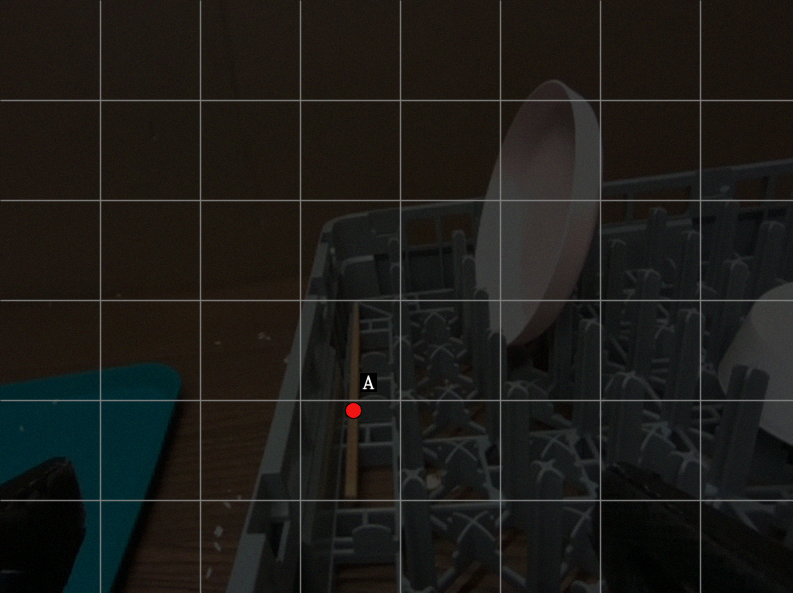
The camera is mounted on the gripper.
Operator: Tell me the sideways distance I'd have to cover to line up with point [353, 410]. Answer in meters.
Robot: 0.010 m to the right
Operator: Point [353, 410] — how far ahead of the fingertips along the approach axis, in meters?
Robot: 0.231 m
